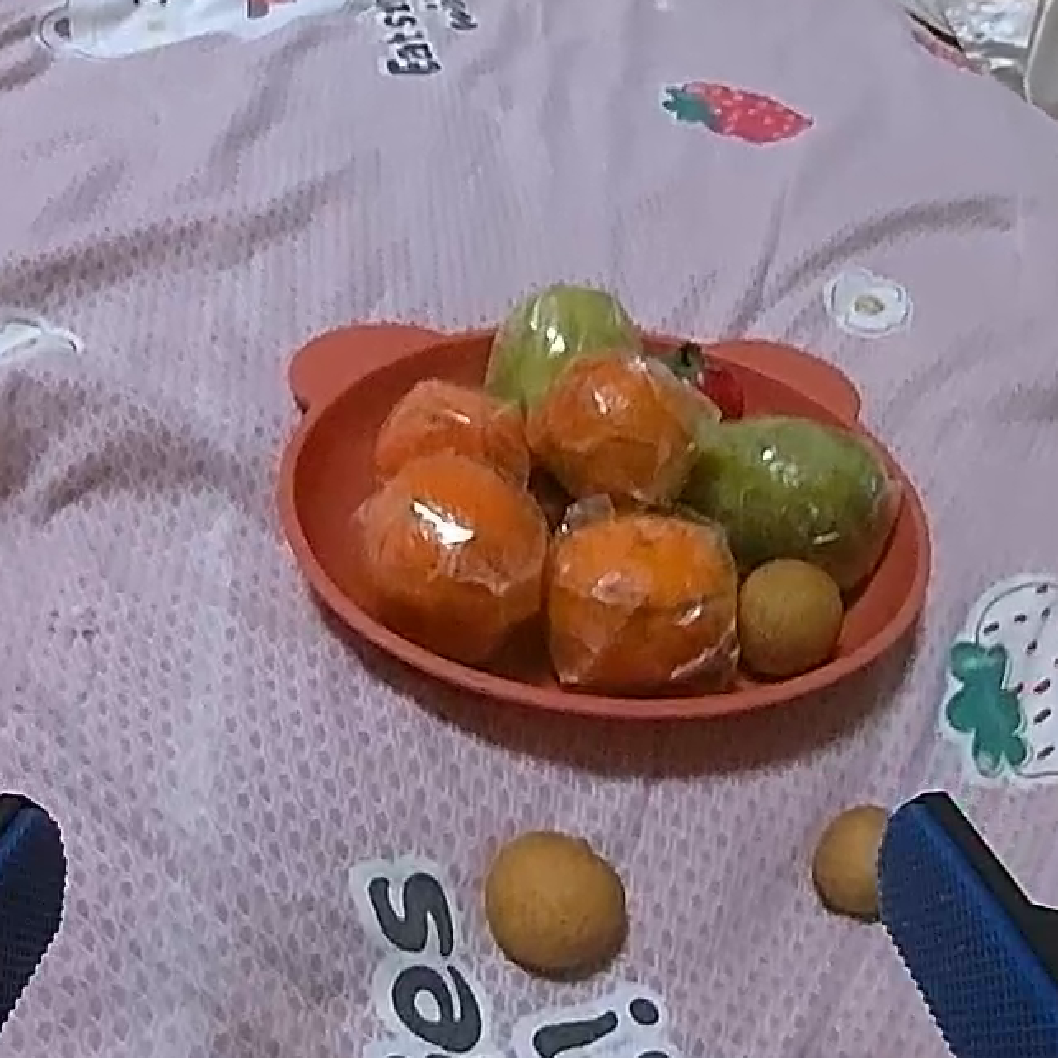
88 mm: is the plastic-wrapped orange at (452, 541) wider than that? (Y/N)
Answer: N
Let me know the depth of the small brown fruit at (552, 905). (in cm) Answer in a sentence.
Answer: Along the camera's viewing axis, the small brown fruit at (552, 905) is 17.4 cm out.
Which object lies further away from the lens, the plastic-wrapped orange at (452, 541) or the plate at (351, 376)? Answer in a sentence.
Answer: Depth comparison of the plastic-wrapped orange at (452, 541) and the plate at (351, 376): the farther is the plate.
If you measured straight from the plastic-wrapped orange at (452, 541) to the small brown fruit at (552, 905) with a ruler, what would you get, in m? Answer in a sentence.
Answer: The estimated distance from the small brown fruit at (552, 905) to the plastic-wrapped orange at (452, 541) is 0.072 m.
